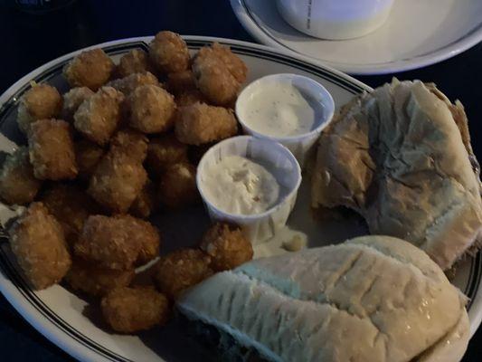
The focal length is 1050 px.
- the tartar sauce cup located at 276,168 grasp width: 2.2in
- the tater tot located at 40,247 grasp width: 1.0in
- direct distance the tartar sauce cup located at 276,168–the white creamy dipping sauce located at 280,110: 1.5in
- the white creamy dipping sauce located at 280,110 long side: 1.7in
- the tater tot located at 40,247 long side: 1.6in
